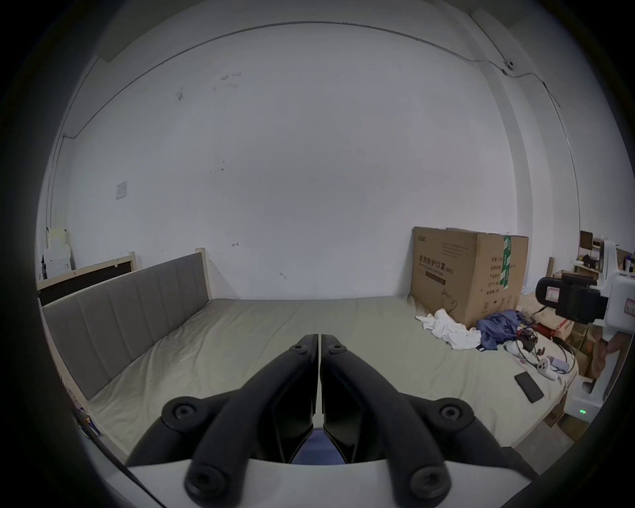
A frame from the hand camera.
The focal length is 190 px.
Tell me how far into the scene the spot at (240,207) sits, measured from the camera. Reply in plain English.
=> Roughly 118.4 cm from the viewpoint.
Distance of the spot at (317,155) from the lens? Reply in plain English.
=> I'd say 113.7 cm.
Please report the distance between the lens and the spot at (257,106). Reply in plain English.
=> Maybe 106.0 cm.
